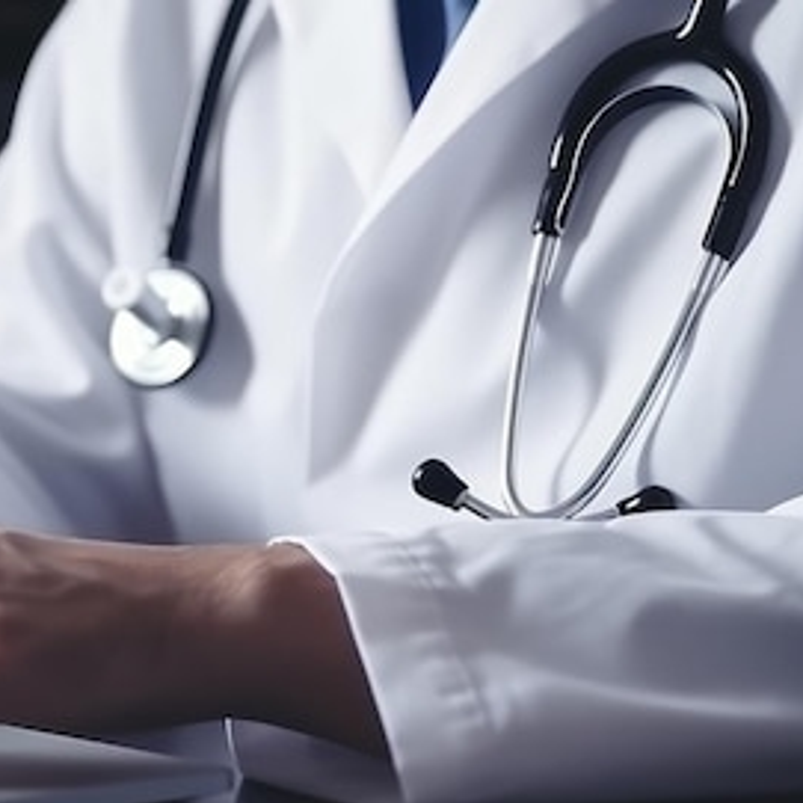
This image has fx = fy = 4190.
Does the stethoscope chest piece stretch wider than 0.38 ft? No.
